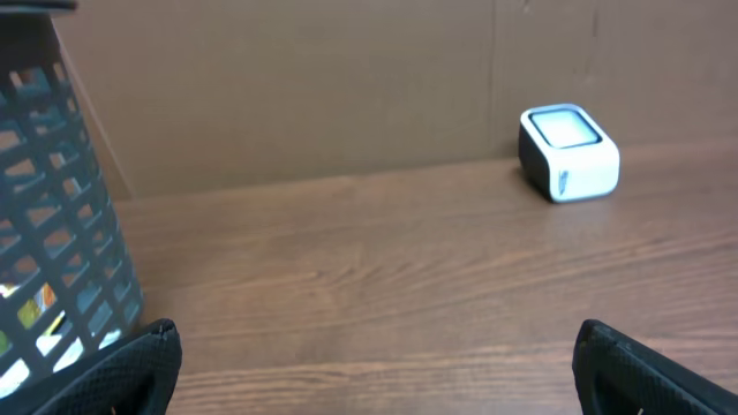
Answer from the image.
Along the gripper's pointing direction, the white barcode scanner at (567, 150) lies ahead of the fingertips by 371 millimeters.
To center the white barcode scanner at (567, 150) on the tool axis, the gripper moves 241 millimeters to the right and 65 millimeters down.
